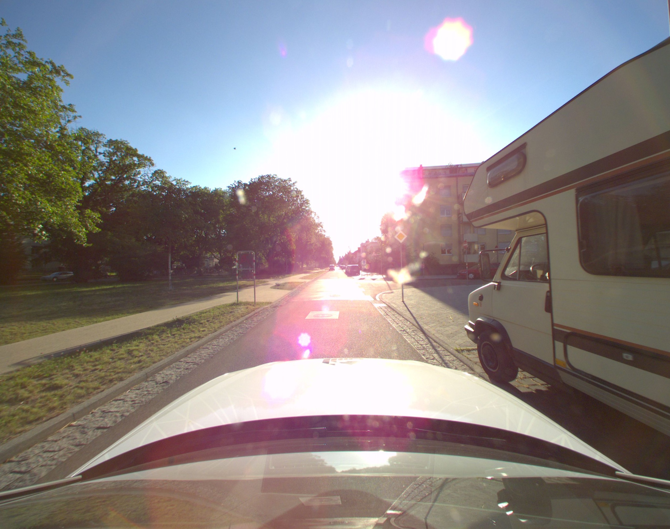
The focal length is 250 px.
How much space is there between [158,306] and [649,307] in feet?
39.3

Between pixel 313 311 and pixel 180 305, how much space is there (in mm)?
5585

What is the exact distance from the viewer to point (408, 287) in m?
17.1

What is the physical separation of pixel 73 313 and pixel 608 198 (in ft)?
38.5

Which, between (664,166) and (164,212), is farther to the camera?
(164,212)

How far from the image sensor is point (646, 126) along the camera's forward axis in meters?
1.49

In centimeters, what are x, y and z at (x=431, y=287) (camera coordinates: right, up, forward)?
(581, -155, 1581)

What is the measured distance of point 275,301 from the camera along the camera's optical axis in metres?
12.0

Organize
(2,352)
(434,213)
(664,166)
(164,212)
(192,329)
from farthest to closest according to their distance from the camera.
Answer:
(434,213)
(164,212)
(192,329)
(2,352)
(664,166)

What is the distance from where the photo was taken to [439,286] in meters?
17.5

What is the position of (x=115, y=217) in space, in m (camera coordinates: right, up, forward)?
(-34.67, 6.87, 38.71)

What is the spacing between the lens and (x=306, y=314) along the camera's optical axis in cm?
818

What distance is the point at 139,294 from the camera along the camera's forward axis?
41.2 feet

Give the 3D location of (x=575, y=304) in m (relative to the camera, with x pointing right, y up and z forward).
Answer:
(1.86, -0.33, 1.98)

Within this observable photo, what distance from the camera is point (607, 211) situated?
5.91 feet

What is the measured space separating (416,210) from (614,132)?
36105 millimetres

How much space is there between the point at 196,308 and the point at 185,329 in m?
3.32

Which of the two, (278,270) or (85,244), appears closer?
(85,244)

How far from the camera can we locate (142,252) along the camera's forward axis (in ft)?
78.3

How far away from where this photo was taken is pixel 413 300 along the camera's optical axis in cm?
1074

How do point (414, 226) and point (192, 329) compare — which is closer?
point (192, 329)

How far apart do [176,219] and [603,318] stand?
705 inches

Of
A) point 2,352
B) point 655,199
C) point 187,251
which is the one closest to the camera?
point 655,199
